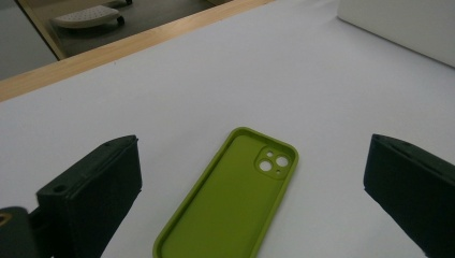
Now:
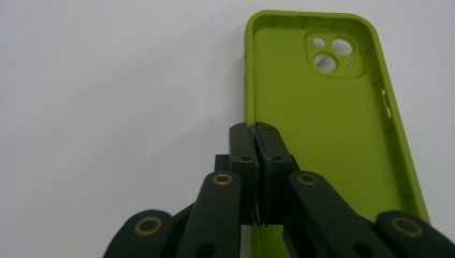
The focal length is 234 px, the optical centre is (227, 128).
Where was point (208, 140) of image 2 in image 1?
[177, 176]
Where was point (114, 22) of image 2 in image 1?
[139, 109]
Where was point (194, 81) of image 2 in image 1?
[176, 144]
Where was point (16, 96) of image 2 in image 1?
[80, 146]
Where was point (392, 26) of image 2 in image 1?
[297, 118]
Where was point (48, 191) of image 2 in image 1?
hidden
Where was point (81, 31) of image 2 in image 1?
[120, 113]
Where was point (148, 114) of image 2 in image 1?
[148, 160]
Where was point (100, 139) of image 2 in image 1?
hidden
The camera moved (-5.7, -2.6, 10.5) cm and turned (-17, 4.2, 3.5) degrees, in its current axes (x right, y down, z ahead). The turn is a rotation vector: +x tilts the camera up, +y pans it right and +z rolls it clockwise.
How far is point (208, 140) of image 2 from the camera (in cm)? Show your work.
Match in image 1: (177, 176)
Lens distortion: small
With the camera's turn undone = (177, 176) rotated by (17, -4.2, -3.5) degrees = (161, 110)
Shift in x = 161 − 208 = -47 px
Pixels from centre = 161 − 227 = -66 px
Depth = (focal length × move right − pixels from centre × move ahead) / shift = (234 × (-5.7) − (-66) × 10.5) / (-47) = (-1333.8 − (-693)) / (-47) = -640.8 / (-47) = 13.6 cm
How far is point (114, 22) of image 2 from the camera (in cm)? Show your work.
Match in image 1: (139, 109)
Lens distortion: small
With the camera's turn undone = (139, 109) rotated by (17, -4.2, -3.5) degrees = (108, 40)
Shift in y = 40 − 22 = 18 px
Pixels from centre = 40 − 128 = -88 px
Depth = (focal length × move down − pixels from centre × move ahead) / shift = (234 × (-2.6) − (-88) × 10.5) / 18 = (-608.4 − (-924)) / 18 = 315.6 / 18 = 17.5 cm
